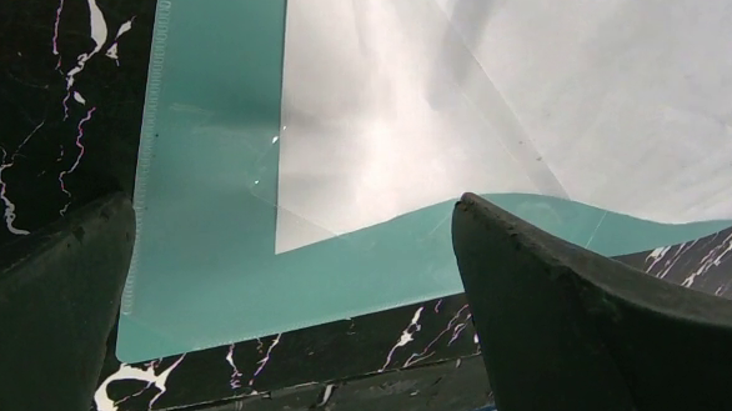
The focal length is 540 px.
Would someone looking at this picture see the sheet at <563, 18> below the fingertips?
No.

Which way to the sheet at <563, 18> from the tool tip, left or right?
Right.

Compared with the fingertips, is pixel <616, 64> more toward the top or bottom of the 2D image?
Top.

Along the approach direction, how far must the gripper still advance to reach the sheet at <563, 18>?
Around 0.071 m.

